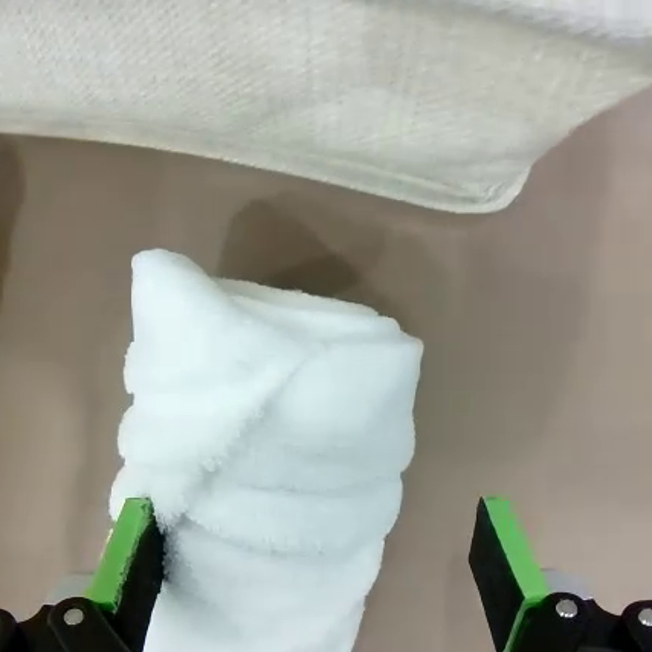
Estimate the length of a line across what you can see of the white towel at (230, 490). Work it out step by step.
True size ≈ 7.3 cm
Edge pixels: (115, 479), (398, 506)
Size in pixels = √((398 - 115)² + (506 - 479)²) = 284 px
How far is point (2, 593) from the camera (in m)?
0.21
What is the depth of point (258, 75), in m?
0.10
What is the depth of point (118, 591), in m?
0.10
